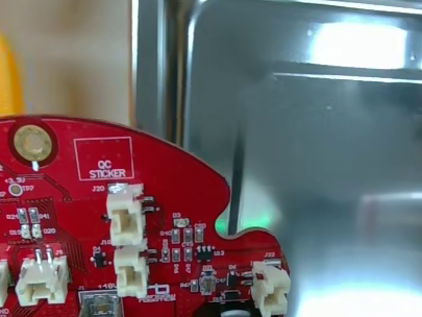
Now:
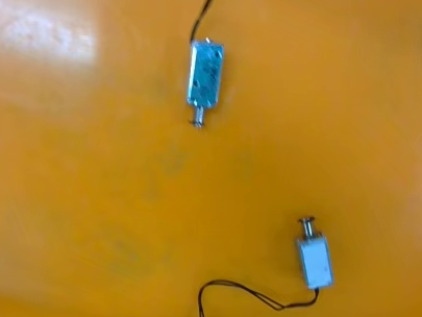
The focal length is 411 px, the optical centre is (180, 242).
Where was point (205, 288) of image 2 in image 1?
out of view
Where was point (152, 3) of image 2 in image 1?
out of view
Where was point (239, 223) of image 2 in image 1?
out of view
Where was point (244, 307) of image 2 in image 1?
out of view
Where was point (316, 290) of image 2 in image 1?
out of view
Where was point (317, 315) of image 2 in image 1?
out of view
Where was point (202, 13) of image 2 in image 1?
out of view
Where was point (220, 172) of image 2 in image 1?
out of view
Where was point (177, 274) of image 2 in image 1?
out of view
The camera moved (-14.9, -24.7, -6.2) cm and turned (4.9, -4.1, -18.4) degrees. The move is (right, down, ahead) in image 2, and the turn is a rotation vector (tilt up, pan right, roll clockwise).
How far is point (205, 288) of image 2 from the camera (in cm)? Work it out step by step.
Match in image 1: out of view, so can't triangulate
Depth ≈ 17.8 cm
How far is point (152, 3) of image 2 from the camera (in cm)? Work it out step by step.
Match in image 1: out of view, so can't triangulate
Depth ≈ 14.1 cm
